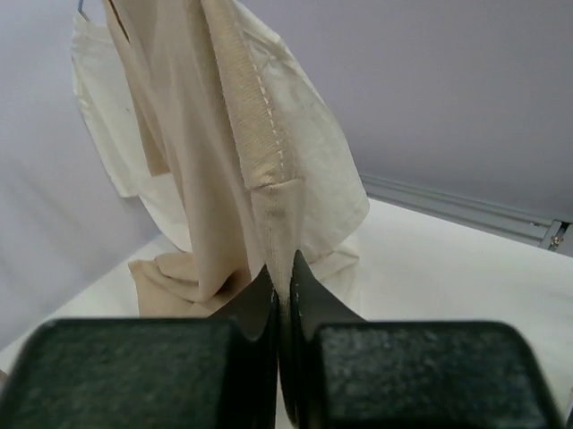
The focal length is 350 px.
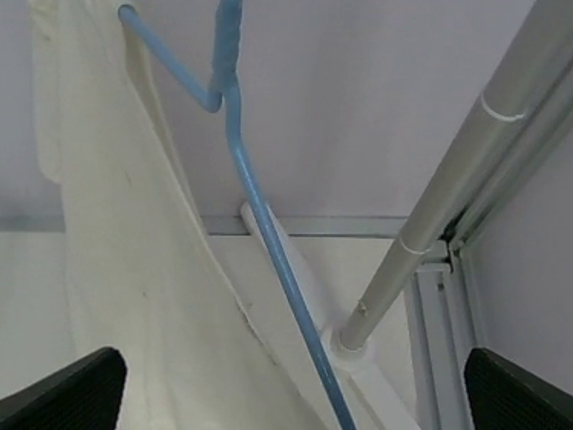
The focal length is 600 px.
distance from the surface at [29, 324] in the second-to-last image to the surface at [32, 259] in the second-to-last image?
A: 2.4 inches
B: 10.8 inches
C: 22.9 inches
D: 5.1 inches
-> D: 5.1 inches
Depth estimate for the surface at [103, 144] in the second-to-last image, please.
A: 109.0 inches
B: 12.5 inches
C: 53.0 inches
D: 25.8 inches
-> D: 25.8 inches
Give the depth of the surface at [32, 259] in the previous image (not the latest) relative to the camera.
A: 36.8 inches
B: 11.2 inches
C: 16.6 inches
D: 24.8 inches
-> D: 24.8 inches
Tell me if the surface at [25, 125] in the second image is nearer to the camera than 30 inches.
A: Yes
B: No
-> A: Yes
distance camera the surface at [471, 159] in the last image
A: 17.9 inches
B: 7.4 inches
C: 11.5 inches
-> C: 11.5 inches
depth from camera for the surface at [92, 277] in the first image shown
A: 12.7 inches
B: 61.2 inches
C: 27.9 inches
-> C: 27.9 inches
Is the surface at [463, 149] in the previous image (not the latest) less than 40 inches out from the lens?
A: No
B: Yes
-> B: Yes
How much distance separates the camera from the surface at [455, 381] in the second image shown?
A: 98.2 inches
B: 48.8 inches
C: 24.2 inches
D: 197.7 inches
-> C: 24.2 inches
